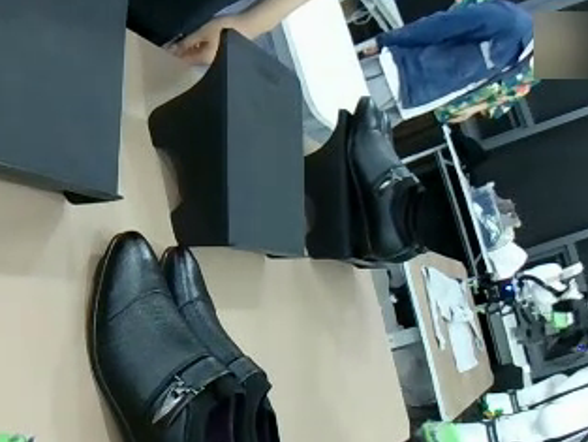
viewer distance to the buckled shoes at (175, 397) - 513 millimeters
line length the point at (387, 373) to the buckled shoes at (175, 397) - 817 millimeters
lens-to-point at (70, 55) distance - 499 millimeters
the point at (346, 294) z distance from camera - 1182 millimeters
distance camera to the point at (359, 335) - 1178 millimeters
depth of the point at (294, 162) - 873 millimeters
